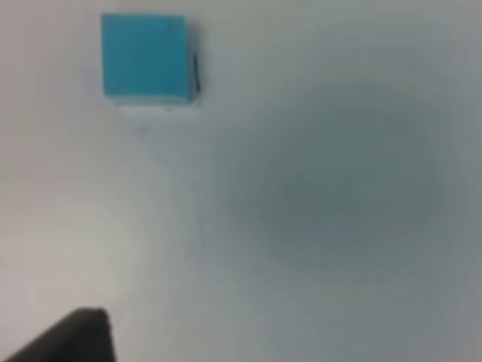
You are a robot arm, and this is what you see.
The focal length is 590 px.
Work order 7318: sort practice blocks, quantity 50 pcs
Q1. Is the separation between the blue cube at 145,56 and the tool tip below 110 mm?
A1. no

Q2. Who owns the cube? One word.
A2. Unknown

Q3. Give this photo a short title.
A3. Blue cube on pale surface

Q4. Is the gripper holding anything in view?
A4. No, nothing in view is being held.

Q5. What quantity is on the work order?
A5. 50 pcs

